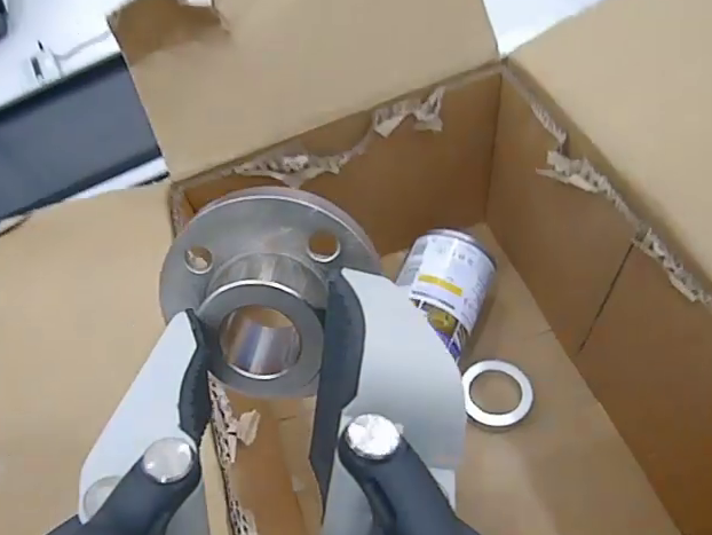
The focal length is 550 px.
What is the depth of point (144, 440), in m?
0.092
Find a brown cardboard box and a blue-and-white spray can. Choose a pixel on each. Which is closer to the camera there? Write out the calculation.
Brown cardboard box: pixel (709, 144), depth: about 26.6 cm
Blue-and-white spray can: pixel (449, 275), depth: about 38.4 cm
Compare the depths: 26.6 < 38.4
Closer to the camera: brown cardboard box
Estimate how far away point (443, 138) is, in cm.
38.6
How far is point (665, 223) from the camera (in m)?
0.264
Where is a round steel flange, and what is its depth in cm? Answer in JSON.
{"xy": [263, 246], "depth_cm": 13.0}
